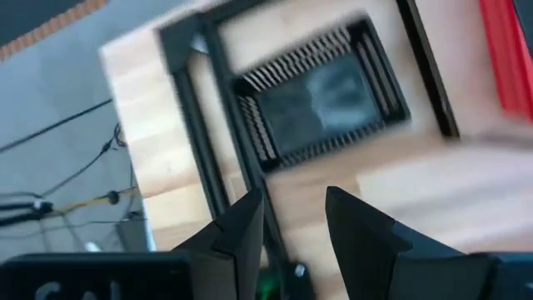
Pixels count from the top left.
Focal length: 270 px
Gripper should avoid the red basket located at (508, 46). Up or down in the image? down
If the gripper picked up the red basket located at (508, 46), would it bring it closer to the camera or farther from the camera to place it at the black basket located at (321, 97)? farther
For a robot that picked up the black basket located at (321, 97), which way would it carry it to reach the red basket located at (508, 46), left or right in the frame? right
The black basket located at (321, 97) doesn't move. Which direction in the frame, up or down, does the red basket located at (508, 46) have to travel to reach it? down
